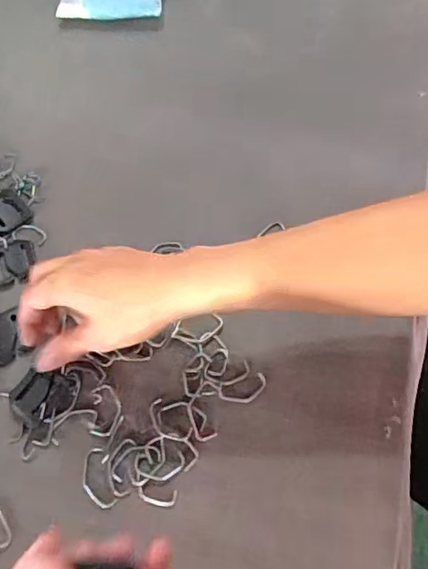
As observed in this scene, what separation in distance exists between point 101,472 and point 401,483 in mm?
191

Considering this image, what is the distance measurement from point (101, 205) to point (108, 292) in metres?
0.154

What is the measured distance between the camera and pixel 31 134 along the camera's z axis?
0.494 metres

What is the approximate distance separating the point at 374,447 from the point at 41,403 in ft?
0.742

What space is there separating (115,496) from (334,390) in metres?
0.161

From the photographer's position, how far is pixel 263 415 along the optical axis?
37.4cm

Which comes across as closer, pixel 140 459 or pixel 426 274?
pixel 426 274

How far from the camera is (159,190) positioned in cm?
46.9

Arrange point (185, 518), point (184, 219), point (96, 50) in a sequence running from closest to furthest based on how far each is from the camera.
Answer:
1. point (185, 518)
2. point (184, 219)
3. point (96, 50)

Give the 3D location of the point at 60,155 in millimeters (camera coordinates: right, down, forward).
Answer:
(-141, -120, 473)

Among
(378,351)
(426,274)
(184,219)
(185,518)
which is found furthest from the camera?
(184,219)

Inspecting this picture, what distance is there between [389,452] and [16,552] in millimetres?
241

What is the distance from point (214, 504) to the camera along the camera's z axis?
13.63 inches

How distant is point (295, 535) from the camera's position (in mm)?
343

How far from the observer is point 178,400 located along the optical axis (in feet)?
1.246

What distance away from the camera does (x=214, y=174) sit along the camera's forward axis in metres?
0.480

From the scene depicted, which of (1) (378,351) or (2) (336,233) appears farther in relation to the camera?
(1) (378,351)

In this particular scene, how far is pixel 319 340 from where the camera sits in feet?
1.303

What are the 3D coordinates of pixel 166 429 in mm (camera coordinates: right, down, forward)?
(-32, 96, 370)

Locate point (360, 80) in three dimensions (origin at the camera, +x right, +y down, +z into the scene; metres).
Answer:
(0.161, -0.224, 0.559)

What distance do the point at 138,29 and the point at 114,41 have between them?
3.1 centimetres

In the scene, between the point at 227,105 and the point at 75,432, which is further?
the point at 227,105

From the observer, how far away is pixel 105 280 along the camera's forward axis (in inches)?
12.71
